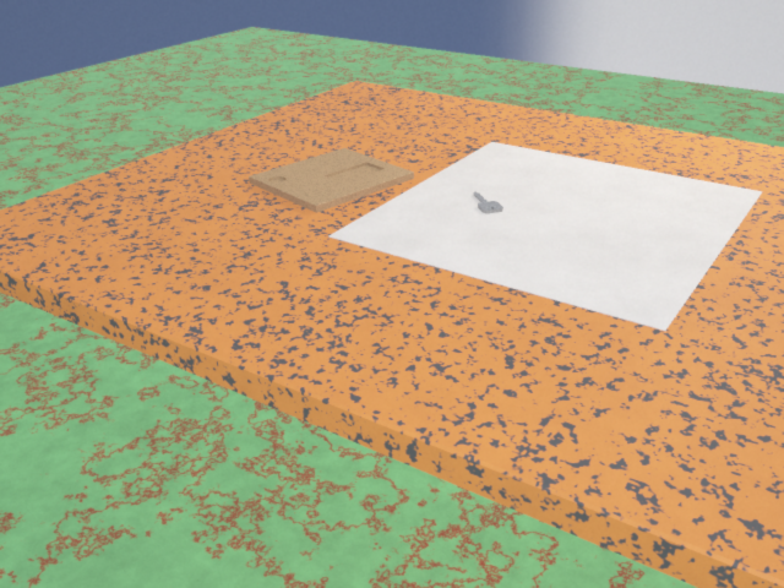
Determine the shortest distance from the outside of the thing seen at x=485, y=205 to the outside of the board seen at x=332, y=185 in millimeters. 86 millimetres
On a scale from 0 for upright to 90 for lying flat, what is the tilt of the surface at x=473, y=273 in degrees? 88°
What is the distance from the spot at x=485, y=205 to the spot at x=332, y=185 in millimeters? 177 millimetres
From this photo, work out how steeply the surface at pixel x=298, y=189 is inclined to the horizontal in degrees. 1°
